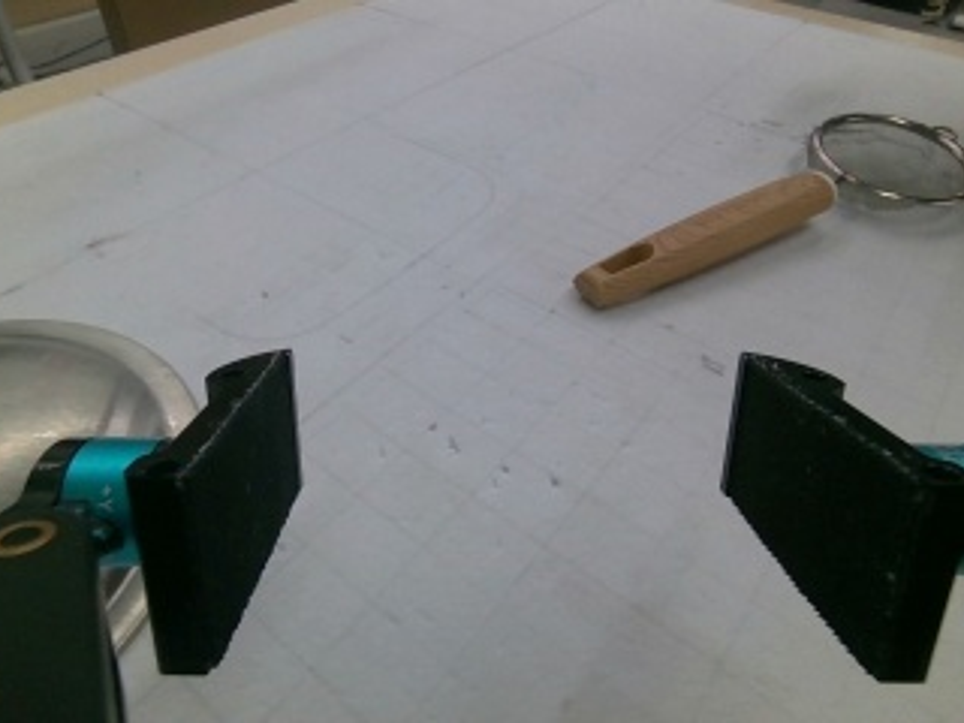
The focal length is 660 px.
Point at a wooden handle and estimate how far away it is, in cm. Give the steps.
Location: (742, 221)
Endpoints: (695, 214), (717, 263)
Apparent size = sqrt((717 - 695)**2 + (263 - 214)**2) = 54 px
Real size ~ 2.1 cm
Depth = focal length * real size / apparent size = 660 * 2.1 / 54 = 25.7 cm
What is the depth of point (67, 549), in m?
0.06
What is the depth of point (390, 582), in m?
0.16
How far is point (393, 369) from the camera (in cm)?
21.5
